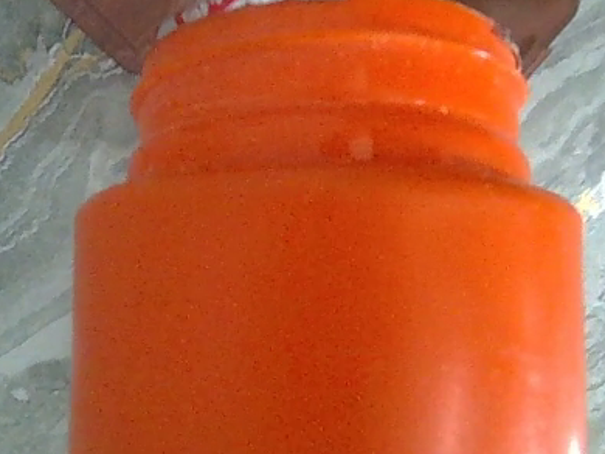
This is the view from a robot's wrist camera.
depth to the spot at 424,450 = 5 cm.
depth to the uncapped orange bottle at 323,358 = 5 cm.
depth to the spot at 509,5 = 10 cm.
